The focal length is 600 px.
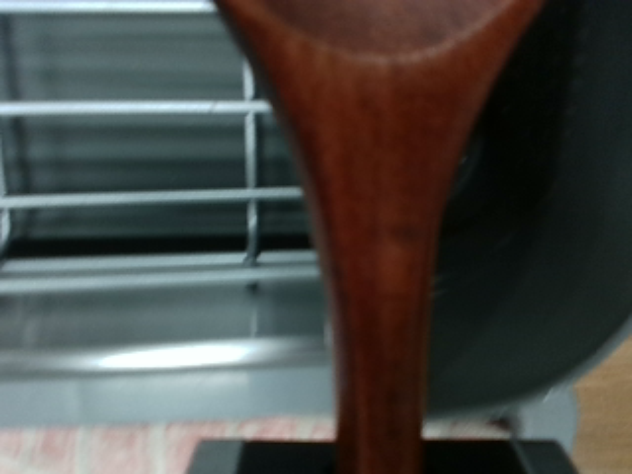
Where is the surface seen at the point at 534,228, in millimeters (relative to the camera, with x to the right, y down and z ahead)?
(56, -2, 162)

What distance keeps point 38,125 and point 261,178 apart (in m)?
0.080

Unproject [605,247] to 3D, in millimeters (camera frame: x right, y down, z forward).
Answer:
(60, 3, 131)

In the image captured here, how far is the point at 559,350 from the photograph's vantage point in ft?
0.419

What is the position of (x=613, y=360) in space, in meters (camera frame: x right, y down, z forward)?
(0.147, 0.064, 0.311)

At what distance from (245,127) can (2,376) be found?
0.353 feet

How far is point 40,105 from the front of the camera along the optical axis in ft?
0.646

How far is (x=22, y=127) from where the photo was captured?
0.706ft

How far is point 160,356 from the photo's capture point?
0.154 meters

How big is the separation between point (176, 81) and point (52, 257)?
0.267 feet

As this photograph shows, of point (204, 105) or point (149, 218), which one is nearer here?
point (204, 105)

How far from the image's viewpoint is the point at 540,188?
0.544 ft

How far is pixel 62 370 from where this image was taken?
0.152 m

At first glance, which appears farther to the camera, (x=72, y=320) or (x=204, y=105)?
(x=204, y=105)

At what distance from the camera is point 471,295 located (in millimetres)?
167

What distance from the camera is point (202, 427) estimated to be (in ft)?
0.597

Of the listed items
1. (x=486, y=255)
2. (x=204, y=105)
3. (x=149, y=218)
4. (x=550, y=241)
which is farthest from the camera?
(x=149, y=218)

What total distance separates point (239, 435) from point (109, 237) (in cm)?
9.2

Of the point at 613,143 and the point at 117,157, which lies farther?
the point at 117,157

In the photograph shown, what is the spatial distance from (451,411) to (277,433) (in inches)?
3.05

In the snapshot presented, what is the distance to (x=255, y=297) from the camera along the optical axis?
18.2cm

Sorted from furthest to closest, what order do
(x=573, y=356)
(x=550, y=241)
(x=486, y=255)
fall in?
(x=486, y=255) → (x=550, y=241) → (x=573, y=356)
